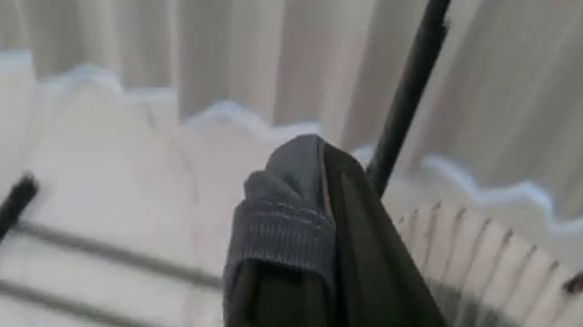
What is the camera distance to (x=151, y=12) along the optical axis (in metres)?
1.33

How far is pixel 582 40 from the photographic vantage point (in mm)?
1093

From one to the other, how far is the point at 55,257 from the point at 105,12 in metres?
0.61

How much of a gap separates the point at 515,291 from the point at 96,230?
0.86m

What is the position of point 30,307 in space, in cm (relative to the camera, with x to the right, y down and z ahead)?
(-51.7, 28.4, 105.8)

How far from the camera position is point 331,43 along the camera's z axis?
50.03 inches

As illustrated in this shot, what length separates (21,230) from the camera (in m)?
1.17

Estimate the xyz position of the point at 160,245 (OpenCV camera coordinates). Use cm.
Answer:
(-29.1, 18.2, 120.7)

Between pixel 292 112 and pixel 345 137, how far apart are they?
0.16 m

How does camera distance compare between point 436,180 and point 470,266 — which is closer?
point 470,266

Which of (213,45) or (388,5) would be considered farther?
(213,45)

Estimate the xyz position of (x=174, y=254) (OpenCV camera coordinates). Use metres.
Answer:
(-0.258, 0.199, 1.196)

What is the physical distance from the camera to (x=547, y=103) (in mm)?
1210

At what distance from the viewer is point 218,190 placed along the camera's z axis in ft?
4.36

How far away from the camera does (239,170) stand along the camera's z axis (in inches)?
53.93

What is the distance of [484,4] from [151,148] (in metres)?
0.83

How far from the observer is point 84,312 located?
3.515 feet

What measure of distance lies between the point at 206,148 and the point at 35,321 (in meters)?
0.58

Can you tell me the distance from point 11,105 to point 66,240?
473mm

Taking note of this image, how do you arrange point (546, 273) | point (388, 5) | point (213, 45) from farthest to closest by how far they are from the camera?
1. point (213, 45)
2. point (388, 5)
3. point (546, 273)

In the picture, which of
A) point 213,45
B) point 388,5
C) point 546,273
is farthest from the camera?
point 213,45

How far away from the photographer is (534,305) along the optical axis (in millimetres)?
782

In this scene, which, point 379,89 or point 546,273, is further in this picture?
point 379,89
